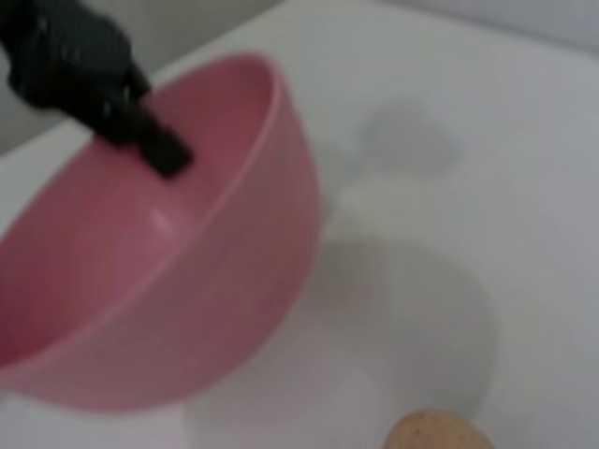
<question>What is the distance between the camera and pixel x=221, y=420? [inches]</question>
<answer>10.5 inches from the camera.</answer>
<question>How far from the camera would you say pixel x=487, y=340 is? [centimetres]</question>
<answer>About 25.0 centimetres.</answer>
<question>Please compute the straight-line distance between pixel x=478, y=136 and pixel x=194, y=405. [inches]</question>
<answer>roughly 9.2 inches</answer>
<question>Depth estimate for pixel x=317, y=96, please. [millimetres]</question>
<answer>The camera is 468 millimetres from pixel x=317, y=96.</answer>
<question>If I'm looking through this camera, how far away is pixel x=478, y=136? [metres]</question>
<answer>It's roughly 0.361 metres from the lens.</answer>
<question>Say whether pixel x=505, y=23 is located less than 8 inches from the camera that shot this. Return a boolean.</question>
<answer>false</answer>
